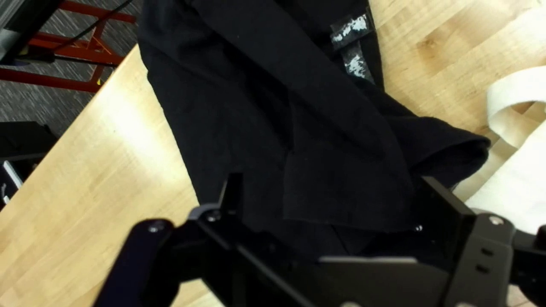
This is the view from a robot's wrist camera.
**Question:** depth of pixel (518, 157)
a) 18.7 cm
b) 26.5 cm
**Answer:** a

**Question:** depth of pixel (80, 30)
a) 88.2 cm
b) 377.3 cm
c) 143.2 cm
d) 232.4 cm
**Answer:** c

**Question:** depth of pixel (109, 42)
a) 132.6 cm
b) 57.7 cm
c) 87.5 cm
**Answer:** a

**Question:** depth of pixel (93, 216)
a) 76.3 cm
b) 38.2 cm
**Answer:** b

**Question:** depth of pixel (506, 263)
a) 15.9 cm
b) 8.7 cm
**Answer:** b

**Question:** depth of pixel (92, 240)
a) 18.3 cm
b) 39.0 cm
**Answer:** b

